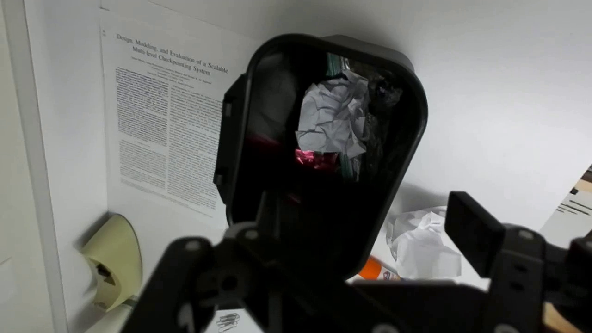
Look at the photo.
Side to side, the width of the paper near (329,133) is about 0.070 m.
